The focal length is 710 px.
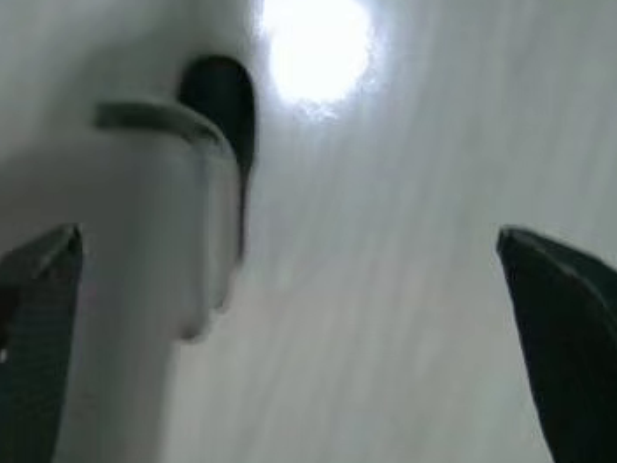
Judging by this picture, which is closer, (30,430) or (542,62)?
(30,430)

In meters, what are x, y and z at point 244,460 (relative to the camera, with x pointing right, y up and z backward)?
(-0.059, -0.204, -0.659)

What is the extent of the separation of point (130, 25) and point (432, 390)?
40.4 centimetres

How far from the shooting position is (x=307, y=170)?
0.590 metres

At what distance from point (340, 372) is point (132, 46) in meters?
0.331

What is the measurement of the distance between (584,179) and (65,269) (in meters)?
0.568

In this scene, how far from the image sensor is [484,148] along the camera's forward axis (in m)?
0.596

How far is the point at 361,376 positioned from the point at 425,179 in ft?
0.595

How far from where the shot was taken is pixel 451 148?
0.594 m

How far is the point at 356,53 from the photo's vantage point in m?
0.565

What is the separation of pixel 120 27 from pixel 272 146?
6.19 inches

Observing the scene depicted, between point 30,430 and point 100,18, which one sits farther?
point 100,18

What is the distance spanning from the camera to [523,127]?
0.593m

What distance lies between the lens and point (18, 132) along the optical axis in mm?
559

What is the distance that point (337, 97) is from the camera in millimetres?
575

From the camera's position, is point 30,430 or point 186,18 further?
point 186,18

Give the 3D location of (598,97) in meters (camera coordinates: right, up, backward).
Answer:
(0.234, 0.110, -0.591)

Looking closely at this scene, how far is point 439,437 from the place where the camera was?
26.12 inches

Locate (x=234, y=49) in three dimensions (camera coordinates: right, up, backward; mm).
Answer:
(-60, 147, -561)

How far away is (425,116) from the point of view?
0.586 meters

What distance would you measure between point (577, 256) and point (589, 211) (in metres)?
0.546
